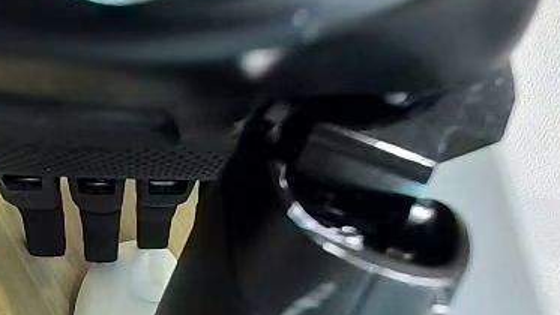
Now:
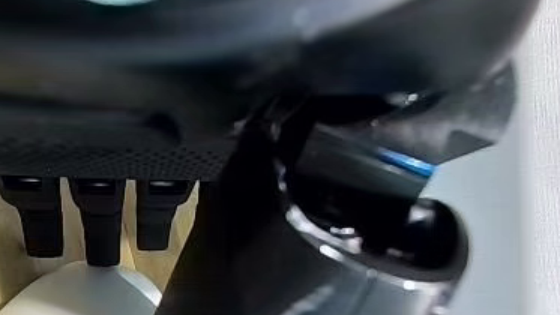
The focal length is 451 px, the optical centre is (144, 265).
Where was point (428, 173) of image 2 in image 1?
on the gripper
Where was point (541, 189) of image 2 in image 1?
[542, 268]
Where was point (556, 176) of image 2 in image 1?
[552, 255]
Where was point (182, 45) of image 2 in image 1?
on the gripper
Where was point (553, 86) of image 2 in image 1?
[530, 186]
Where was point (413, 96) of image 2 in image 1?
on the gripper
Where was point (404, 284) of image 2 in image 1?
on the gripper
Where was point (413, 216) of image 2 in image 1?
on the gripper
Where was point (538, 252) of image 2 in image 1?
out of view
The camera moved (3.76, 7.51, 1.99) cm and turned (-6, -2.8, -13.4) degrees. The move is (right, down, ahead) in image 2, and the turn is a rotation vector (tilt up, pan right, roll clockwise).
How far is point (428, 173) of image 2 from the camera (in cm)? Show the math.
In image 1: it moves with the camera, so can't triangulate
Depth ≈ 5.2 cm
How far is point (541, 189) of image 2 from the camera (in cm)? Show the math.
In image 1: (542, 268)
Lens distortion: small
With the camera's turn undone = (542, 268) rotated by (6, 2.8, 13.4) degrees = (574, 319)
Parallax in y = 319 − 189 = 130 px
Pixels from centre = 319 − 265 = 54 px
Depth = (focal length × move down − pixels from centre × move ahead) ÷ parallax = (451 × 7.51 − 54 × 1.99) ÷ 130 = (3387.01 − 107.46) ÷ 130 = 3279.55 ÷ 130 = 25.2 cm
